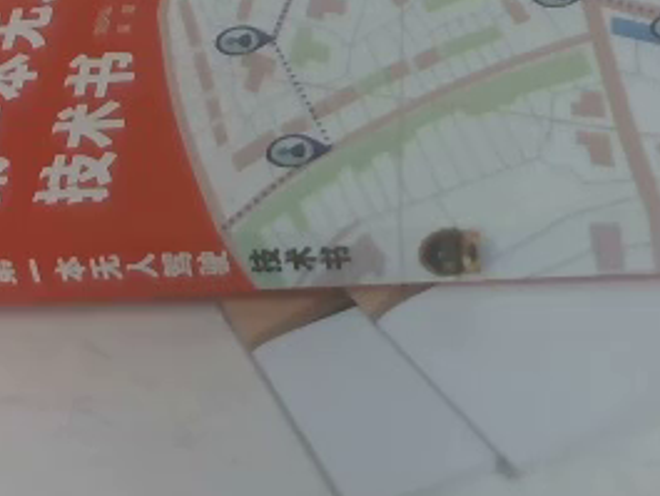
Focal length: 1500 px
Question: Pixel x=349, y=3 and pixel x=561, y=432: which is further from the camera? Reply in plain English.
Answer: Pixel x=349, y=3 is farther.

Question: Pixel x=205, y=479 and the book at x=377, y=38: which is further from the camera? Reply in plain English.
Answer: The book at x=377, y=38 is farther.

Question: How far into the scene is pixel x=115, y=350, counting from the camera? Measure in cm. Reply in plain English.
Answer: Looks like 30.4 cm.

